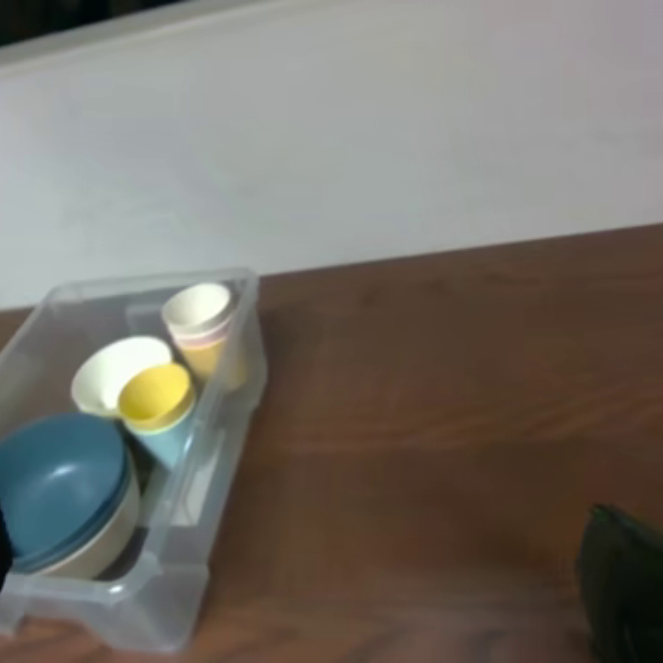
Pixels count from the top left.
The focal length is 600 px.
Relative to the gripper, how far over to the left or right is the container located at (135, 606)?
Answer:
left by 10.5 cm
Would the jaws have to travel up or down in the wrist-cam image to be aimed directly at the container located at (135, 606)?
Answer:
down
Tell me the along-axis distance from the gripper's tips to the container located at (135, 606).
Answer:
roughly 22.3 cm
